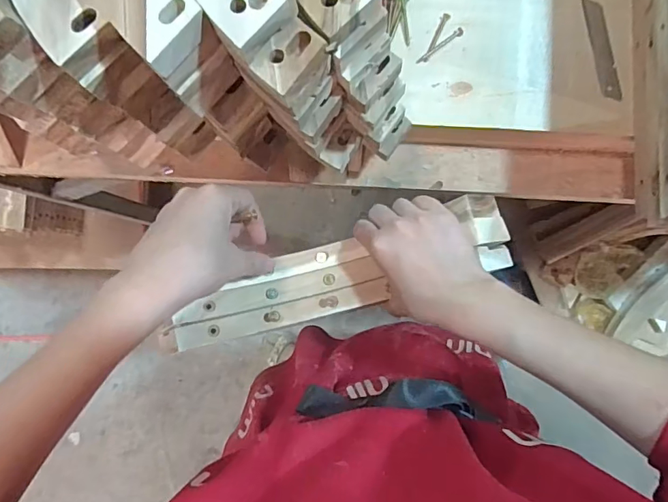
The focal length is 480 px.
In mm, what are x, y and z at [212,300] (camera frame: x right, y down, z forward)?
(-100, 41, 398)

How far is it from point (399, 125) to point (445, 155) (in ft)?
0.28

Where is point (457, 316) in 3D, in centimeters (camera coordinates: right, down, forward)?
(8.4, 4.5, 33.0)

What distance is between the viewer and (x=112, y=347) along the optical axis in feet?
0.88

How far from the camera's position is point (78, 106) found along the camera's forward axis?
1.175ft

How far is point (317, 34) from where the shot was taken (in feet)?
0.89

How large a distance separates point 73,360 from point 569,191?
460 mm

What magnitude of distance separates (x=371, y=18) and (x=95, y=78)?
6.89 inches

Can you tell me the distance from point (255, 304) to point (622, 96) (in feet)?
1.29

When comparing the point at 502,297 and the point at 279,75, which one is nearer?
the point at 279,75

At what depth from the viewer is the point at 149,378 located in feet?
4.39

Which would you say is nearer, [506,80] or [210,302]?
[210,302]

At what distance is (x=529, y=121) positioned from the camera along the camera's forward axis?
45.7 cm

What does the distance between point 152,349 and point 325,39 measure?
1243mm

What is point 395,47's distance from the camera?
47.6cm

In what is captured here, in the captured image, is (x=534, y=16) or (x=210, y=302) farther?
(x=534, y=16)

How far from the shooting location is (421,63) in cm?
47.2

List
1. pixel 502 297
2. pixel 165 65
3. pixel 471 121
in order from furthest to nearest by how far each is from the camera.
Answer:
1. pixel 471 121
2. pixel 502 297
3. pixel 165 65

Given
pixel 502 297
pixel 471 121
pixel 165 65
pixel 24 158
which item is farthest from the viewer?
pixel 24 158

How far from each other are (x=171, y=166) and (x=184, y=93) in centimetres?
24.4

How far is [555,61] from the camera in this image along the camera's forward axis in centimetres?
46.6

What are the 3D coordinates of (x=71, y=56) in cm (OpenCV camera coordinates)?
(-15.3, -11.3, 28.1)

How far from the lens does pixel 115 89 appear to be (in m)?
0.32
